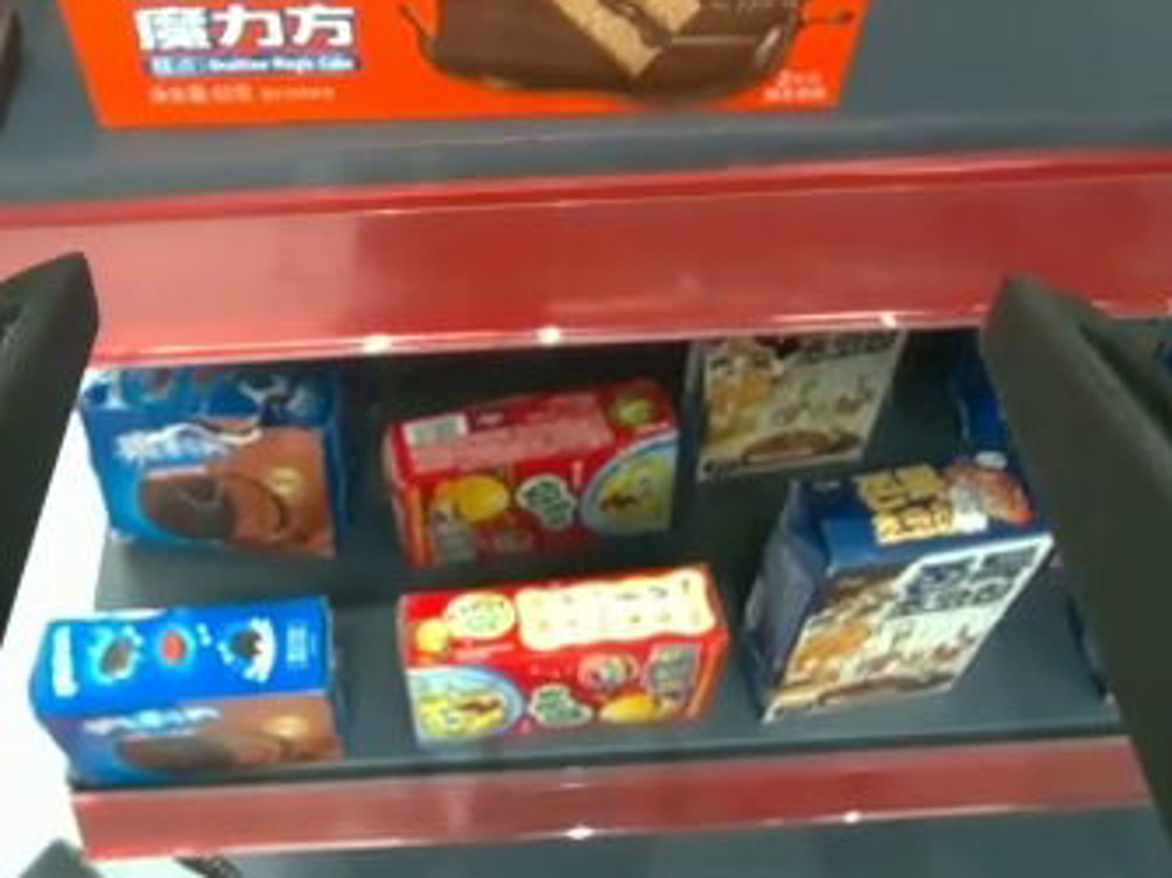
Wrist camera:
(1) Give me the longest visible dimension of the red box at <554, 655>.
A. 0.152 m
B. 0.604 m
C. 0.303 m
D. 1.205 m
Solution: A
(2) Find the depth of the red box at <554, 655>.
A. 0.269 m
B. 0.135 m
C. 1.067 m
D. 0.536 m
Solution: D
